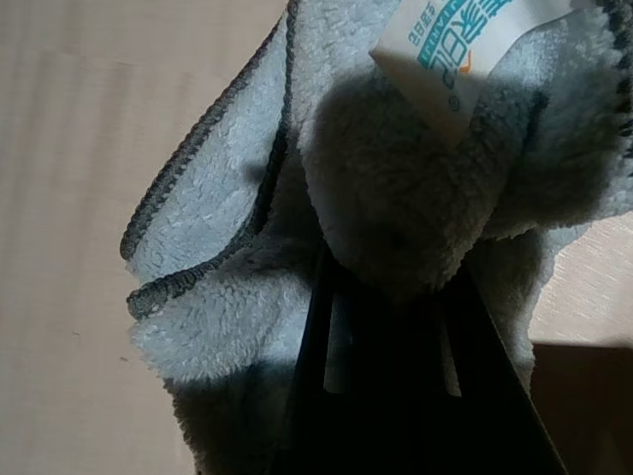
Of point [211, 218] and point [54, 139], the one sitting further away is point [54, 139].
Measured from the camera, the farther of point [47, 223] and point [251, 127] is point [47, 223].
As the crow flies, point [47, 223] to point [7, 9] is 75 mm.
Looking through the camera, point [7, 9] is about 198 mm away.
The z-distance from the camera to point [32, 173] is 199 mm.
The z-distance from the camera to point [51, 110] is 196 mm.
